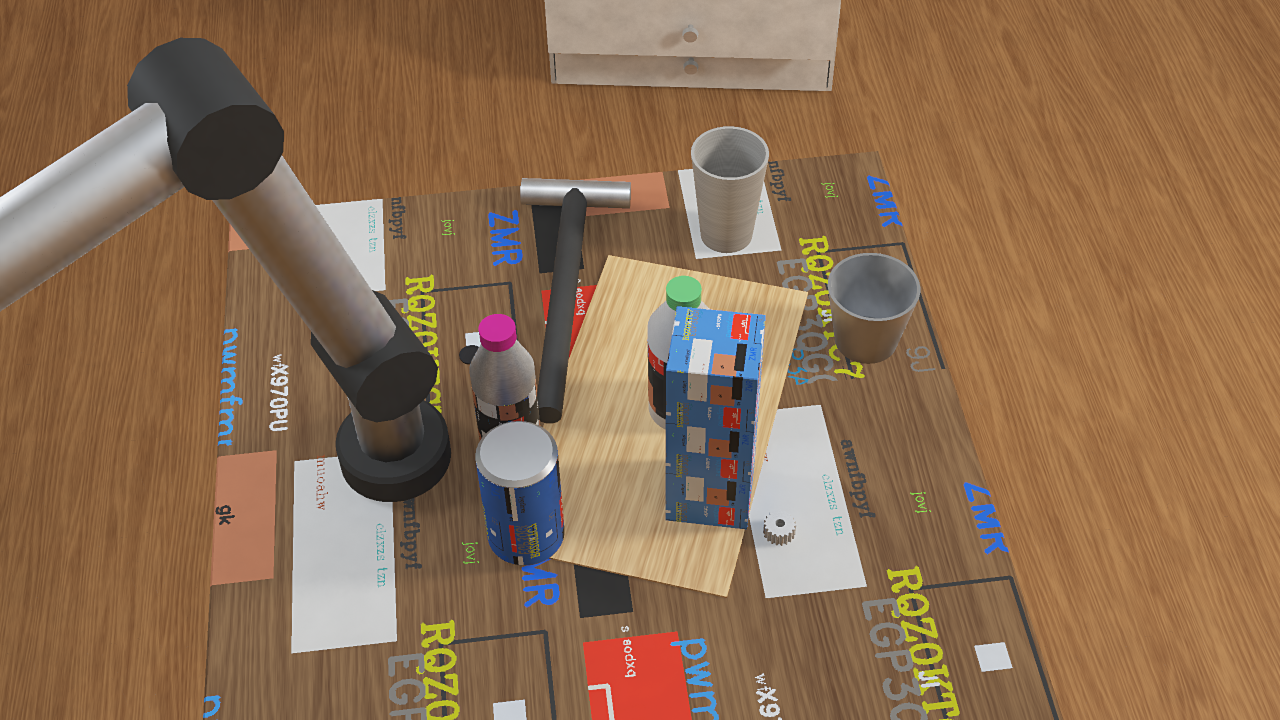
### The spot at pixel (425,326): more than 3 m from the lens or not?
No

### The spot at pixel (715,429) and the hammer at (566,273): how much farther off is the second one (meters)?
The hammer at (566,273) is 0.26 m farther back.

### what is distance of the cup at (725,196) to the camera
I need it in meters.
It's about 1.51 m away.

